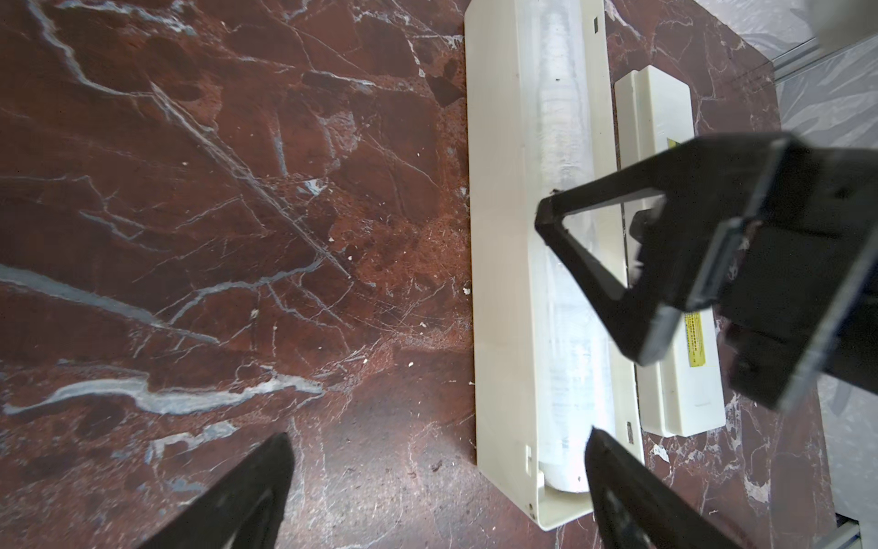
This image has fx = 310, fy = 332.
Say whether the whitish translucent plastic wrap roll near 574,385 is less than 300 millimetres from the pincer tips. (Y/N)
Y
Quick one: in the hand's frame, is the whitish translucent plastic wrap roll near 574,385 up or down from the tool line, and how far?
down: 49 millimetres
